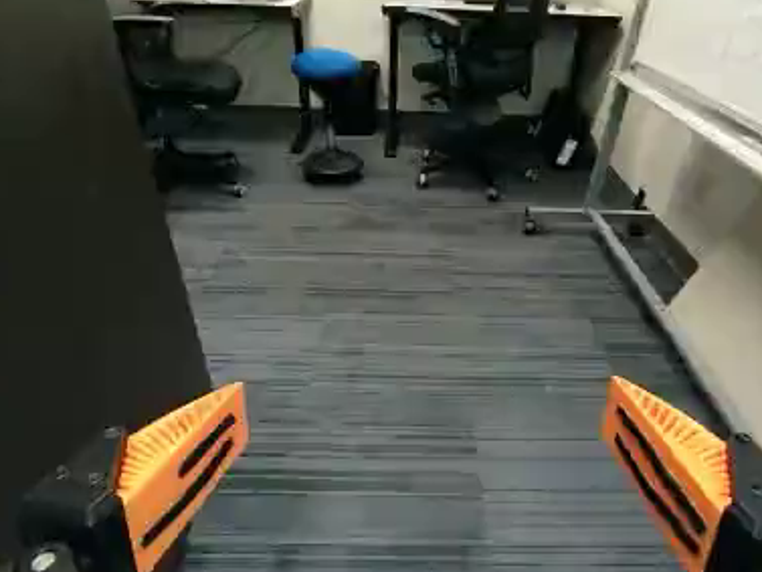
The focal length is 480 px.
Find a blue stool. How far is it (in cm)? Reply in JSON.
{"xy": [326, 69], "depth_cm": 209.2}
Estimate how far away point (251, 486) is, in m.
1.09
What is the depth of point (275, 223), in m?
2.10
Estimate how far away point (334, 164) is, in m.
2.45
